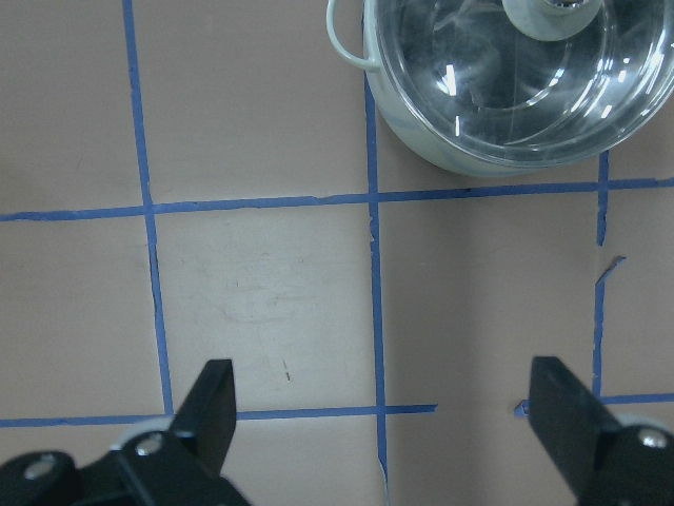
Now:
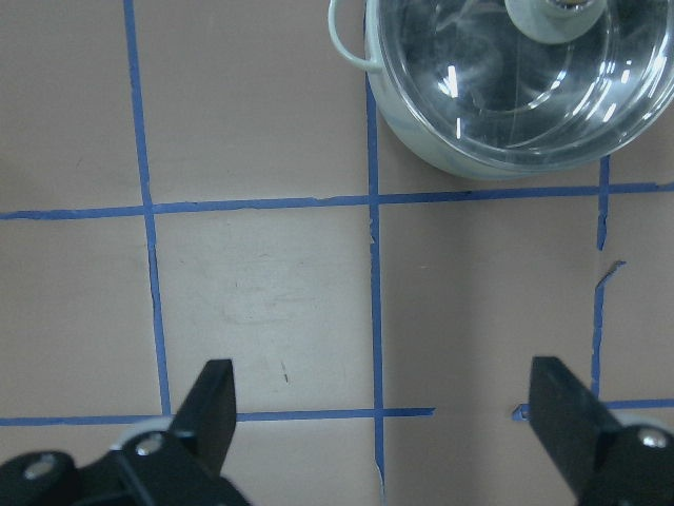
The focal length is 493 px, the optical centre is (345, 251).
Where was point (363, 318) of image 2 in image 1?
[364, 316]
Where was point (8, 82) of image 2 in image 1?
[8, 84]
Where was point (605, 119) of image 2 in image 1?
[603, 115]
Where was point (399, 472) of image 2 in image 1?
[401, 470]
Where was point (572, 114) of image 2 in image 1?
[570, 111]
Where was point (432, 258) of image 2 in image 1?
[432, 256]
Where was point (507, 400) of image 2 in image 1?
[508, 396]
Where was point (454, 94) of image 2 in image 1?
[452, 92]
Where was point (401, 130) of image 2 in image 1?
[400, 128]
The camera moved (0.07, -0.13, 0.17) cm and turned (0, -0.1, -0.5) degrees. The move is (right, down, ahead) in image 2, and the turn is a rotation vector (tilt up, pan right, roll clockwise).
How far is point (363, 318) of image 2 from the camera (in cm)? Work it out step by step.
Same point in image 1: (364, 316)
Lens distortion: small
Without the rotation = (364, 316) rotated by (0, 0.1, 0.5) degrees = (364, 316)
Disparity in y = 316 - 318 = -2 px, too small to triangulate
Depth by eye ≈ 53.8 cm
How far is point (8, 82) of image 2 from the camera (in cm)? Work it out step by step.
Same point in image 1: (8, 84)
Lens distortion: small
Without the rotation = (8, 84) rotated by (0, 0.1, 0.5) degrees = (11, 81)
Disparity in x = 11 - 8 = 3 px, too small to triangulate
Depth by eye ≈ 50.7 cm
